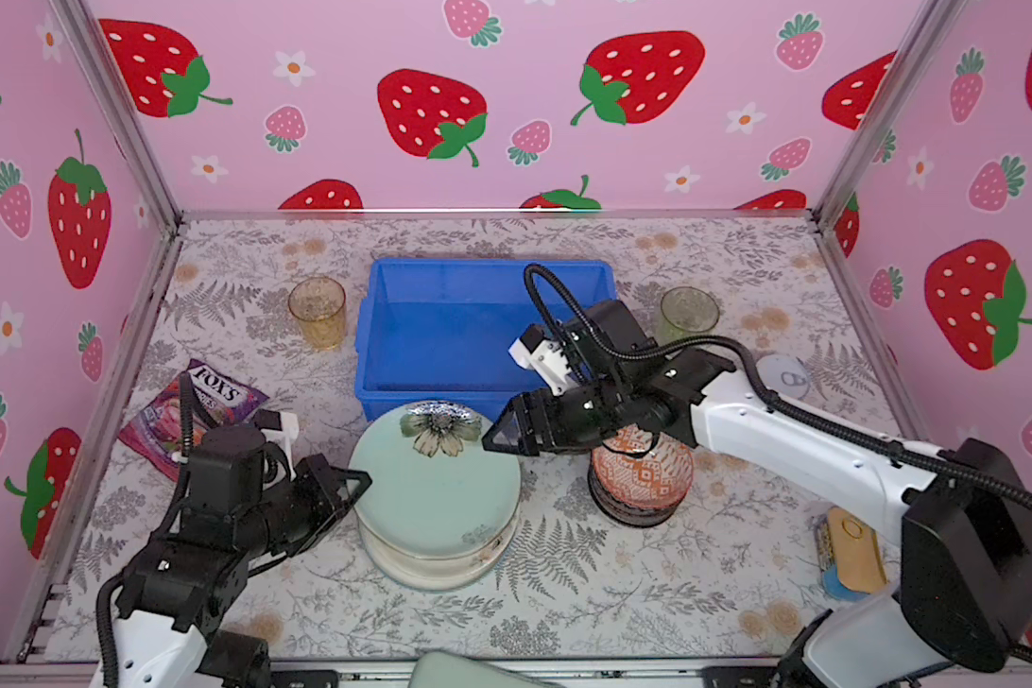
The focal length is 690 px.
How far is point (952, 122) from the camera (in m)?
0.960
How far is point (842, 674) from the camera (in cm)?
61.8
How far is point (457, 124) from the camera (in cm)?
114.1
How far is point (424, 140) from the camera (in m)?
1.167
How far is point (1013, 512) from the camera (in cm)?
45.8
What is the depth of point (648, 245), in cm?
119.9
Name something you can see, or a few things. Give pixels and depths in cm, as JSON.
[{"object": "amber glass cup", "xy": [319, 316], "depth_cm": 97.7}, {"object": "dark bottom bowl", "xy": [625, 514], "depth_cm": 81.5}]
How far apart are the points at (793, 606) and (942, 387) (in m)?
0.395
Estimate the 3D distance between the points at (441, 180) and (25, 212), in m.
0.628
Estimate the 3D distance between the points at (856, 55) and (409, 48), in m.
0.684
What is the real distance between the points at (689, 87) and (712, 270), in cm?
30.6
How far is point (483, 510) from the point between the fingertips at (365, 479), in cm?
13.9
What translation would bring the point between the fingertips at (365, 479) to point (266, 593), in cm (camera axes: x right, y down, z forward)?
-12.7, 15.4, 5.1
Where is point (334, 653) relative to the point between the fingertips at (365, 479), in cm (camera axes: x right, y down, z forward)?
-3.7, 20.3, 0.9
